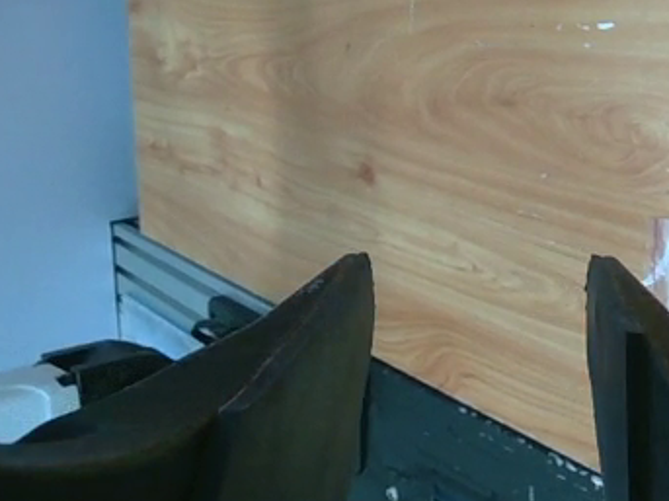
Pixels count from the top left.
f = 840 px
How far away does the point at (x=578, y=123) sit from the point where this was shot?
0.363 metres

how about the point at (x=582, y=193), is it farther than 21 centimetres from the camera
yep

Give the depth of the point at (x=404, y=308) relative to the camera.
0.500 metres

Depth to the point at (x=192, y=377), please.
0.098 metres

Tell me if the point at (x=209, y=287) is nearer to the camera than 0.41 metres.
nope

